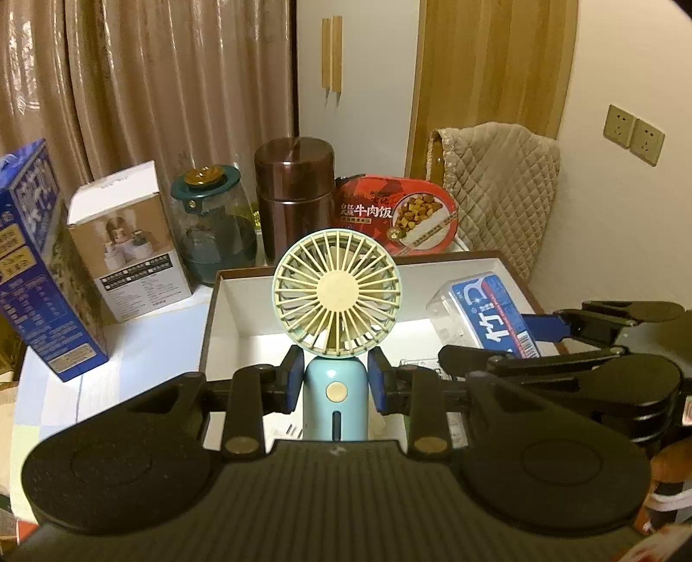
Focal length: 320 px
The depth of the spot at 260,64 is 105 centimeters.
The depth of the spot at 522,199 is 66 centimeters.
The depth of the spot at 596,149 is 57 centimeters.
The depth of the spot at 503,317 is 18 centimeters.
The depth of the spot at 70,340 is 30 centimeters.
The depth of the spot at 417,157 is 57 centimeters.
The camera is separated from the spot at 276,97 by 114 centimeters.
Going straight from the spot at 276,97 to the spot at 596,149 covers 114 centimeters.
